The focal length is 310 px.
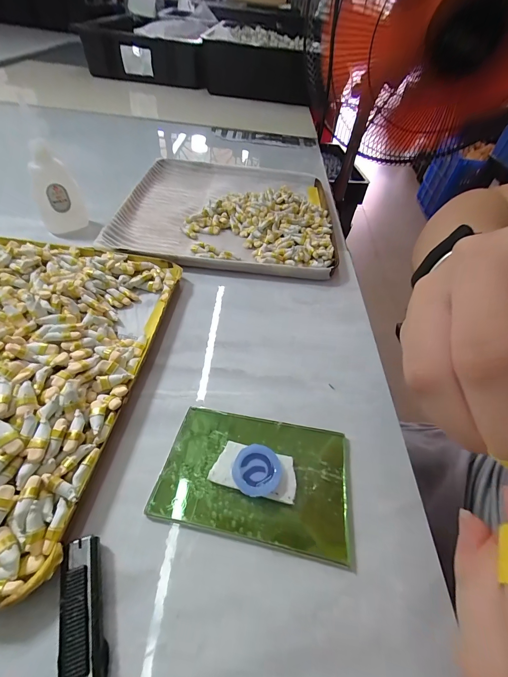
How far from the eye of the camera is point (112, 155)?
683 millimetres

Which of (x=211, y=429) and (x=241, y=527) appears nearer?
(x=241, y=527)

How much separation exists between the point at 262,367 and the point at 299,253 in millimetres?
134

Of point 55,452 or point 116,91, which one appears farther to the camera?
point 116,91

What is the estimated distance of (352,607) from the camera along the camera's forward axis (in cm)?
14.3

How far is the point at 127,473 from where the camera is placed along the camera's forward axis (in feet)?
0.567

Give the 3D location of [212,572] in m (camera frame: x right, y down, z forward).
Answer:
(-0.020, 0.112, 0.146)

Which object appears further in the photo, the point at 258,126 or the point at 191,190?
the point at 258,126

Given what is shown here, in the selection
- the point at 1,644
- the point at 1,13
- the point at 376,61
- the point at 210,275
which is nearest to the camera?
the point at 1,644

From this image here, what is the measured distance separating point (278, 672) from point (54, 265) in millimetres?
296

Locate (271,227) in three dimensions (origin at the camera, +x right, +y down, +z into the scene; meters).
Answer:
(0.019, -0.123, 0.337)

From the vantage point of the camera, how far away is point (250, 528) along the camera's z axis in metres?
0.158

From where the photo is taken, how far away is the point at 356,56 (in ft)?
1.941

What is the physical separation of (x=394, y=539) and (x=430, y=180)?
6.705ft

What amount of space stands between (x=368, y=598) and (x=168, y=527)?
103mm

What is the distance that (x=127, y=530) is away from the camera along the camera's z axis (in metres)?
0.155

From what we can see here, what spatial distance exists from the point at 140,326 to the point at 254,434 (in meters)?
0.126

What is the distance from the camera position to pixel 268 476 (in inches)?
6.74

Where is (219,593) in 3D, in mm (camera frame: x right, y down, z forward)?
(-16, 118, 141)

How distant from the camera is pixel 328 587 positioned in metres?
0.147

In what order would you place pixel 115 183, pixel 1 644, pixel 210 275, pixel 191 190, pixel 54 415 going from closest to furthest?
pixel 1 644, pixel 54 415, pixel 210 275, pixel 191 190, pixel 115 183

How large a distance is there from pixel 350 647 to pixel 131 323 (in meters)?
0.231

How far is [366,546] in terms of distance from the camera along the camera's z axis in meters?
0.161
